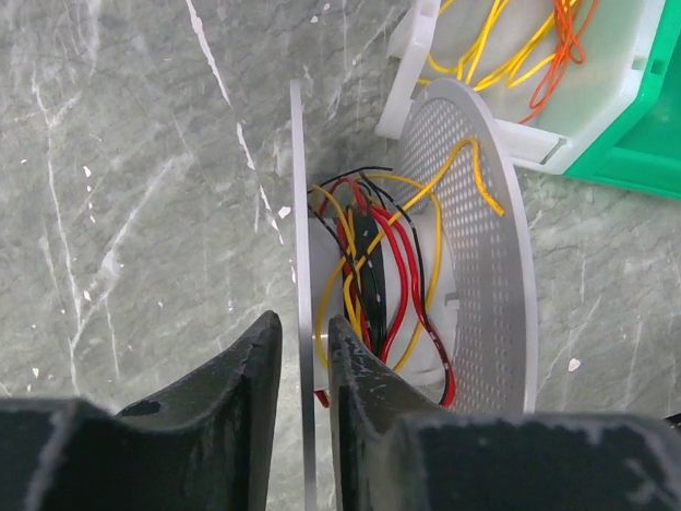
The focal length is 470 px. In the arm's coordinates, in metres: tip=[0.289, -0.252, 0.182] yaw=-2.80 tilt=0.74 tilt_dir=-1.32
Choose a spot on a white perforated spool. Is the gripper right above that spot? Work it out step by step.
White perforated spool: at (449, 115)
Going straight down, the gripper lands at: (294, 251)
Error right in the picture ≈ 0.054 m
Error up in the picture ≈ 0.069 m
Picture right, in the arm's axes = (cos(yaw), sin(yaw)) = (cos(-2.80), sin(-2.80)) = (-0.942, -0.335)
Picture up, in the arm's axes = (-sin(yaw), cos(yaw)) = (0.335, -0.942)
Move = error right × picture right + error up × picture up = 0.054 × (-0.942, -0.335) + 0.069 × (0.335, -0.942) = (-0.028, -0.083) m
Target = tip + move = (0.289, -0.252) + (-0.028, -0.083) = (0.261, -0.335) m
Distance to move = √((-0.028)² + (-0.083)²) = 0.088 m
Lined up (within 0.02 m)? 0.088 ≥ 0.02, so no
